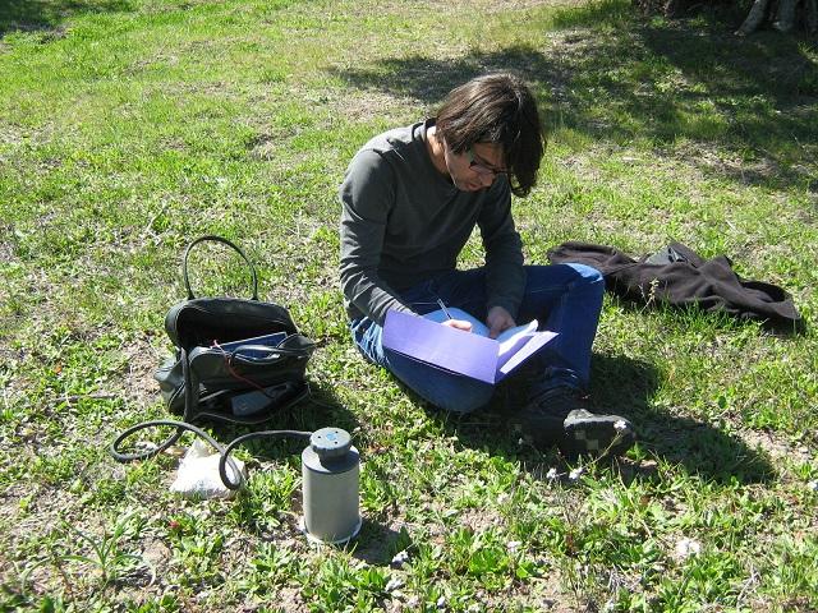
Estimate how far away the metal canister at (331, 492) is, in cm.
257.4
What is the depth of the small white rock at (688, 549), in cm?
267.0
